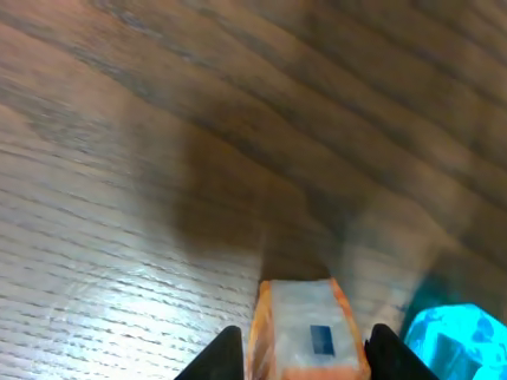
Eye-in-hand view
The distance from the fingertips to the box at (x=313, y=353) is 2.0 centimetres.
